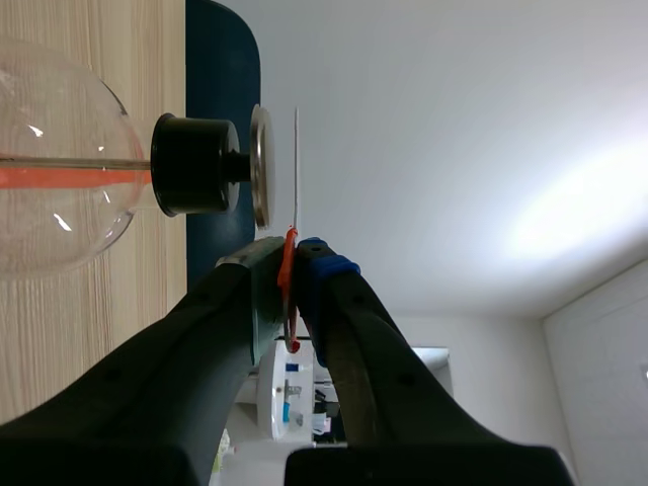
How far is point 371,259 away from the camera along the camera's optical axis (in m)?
1.874

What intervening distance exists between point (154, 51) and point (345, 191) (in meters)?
1.044

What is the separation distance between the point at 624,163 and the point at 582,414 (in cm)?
151.9

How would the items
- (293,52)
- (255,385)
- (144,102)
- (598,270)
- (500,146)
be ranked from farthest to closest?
(255,385) → (598,270) → (500,146) → (293,52) → (144,102)

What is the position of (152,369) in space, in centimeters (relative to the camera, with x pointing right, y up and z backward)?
(-2.9, -2.1, -6.5)

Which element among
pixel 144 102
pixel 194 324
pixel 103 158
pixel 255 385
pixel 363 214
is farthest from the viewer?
pixel 255 385

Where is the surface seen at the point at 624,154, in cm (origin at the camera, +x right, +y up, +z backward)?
(92.1, 27.0, -122.3)

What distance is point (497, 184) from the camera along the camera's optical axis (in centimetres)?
137.8

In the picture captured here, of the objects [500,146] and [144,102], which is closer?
[144,102]

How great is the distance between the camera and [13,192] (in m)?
0.131

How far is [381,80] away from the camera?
3.368ft

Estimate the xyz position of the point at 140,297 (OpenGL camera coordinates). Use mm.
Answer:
(-199, -59, -413)

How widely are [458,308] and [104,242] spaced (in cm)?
240.0

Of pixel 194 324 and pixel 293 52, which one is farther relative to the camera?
pixel 293 52

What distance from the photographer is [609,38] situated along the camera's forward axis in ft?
2.978

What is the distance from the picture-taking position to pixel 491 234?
165.2 cm

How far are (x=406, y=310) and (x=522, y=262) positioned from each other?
792 millimetres

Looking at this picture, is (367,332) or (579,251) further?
(579,251)

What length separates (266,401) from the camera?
2.124 meters

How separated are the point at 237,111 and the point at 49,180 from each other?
502 millimetres

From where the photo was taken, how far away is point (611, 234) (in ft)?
5.320

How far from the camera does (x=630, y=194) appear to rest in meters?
1.397
